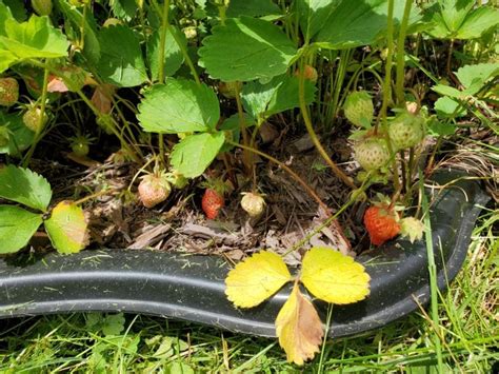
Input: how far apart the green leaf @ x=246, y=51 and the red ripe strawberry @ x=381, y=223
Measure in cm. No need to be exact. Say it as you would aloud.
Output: Seventeen centimetres
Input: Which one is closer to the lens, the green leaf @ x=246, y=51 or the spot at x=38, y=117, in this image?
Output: The green leaf @ x=246, y=51
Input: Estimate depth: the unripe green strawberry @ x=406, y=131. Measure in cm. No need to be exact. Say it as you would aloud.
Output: Sixty centimetres
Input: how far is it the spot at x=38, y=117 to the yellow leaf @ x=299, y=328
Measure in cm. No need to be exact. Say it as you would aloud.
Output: Twenty-eight centimetres
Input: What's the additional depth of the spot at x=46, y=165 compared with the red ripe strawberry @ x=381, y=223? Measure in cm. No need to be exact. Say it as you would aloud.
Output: Fourteen centimetres
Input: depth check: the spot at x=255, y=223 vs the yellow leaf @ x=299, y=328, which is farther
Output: The spot at x=255, y=223
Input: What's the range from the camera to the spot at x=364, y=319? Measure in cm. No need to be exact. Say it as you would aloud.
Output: Sixty-five centimetres
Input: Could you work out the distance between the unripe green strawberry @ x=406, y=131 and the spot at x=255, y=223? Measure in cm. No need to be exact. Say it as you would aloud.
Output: Nineteen centimetres
